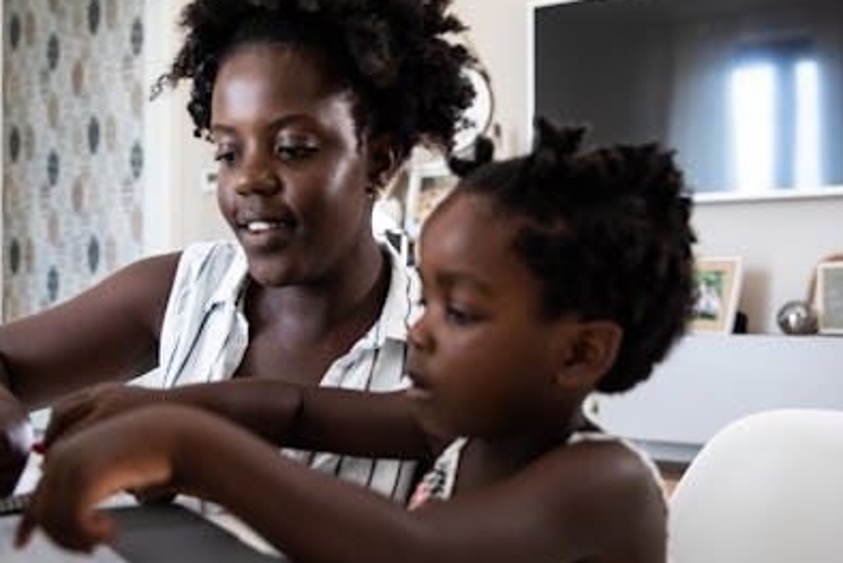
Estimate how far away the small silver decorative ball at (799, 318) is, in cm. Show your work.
Opposite edges: (775, 317), (816, 318)
Physical span ≈ 12.0 cm
Span in pixels = √((816 - 775)² + (318 - 317)²) = 41 px
Focal length ≈ 1060 px
Depth = focal length · physical span / span in pixels = 1060 · 12.0 / 41 = 310.2 cm
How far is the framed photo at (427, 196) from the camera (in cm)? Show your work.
Opposite edges: (446, 164), (403, 225)
Physical span ≈ 27.5 cm
Span in pixels = √((446 - 403)² + (225 - 164)²) = 75 px
Depth = focal length · physical span / span in pixels = 1060 · 27.5 / 75 = 388.7 cm
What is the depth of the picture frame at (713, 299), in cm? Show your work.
Opposite edges: (720, 257), (714, 332)
Physical span ≈ 23.1 cm
Span in pixels = √((720 - 714)² + (332 - 257)²) = 75 px
Depth = focal length · physical span / span in pixels = 1060 · 23.1 / 75 = 326.5 cm
